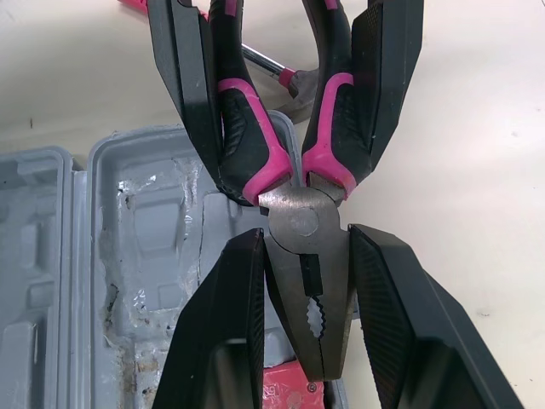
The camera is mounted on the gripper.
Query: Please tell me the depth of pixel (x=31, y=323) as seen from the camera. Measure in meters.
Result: approx. 0.17 meters
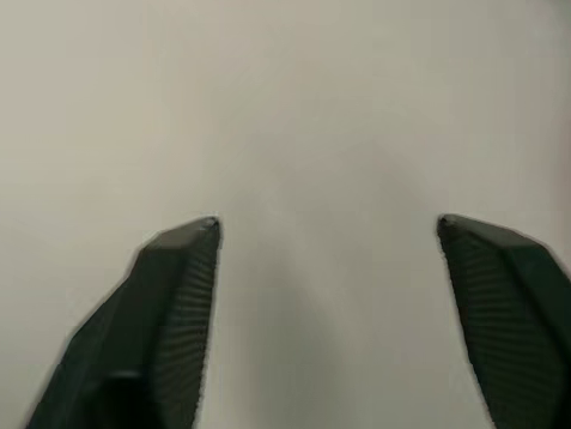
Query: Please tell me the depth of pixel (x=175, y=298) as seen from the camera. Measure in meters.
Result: approx. 0.07 meters
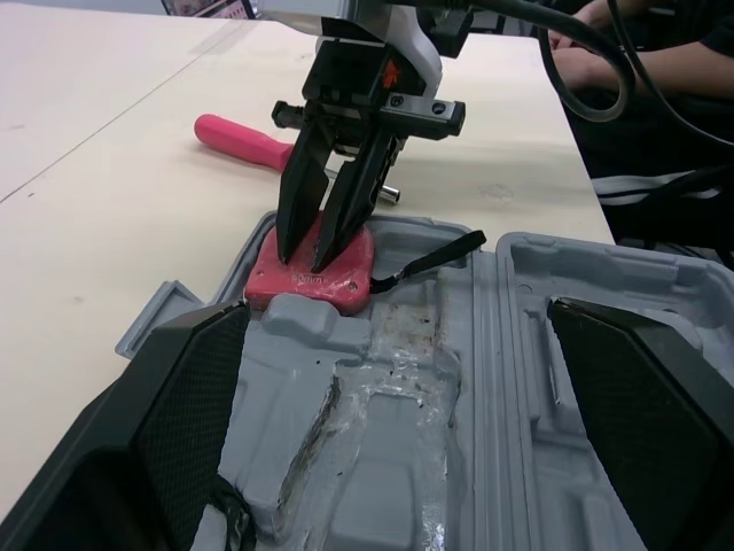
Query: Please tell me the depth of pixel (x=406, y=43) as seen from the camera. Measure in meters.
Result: approx. 0.20 meters
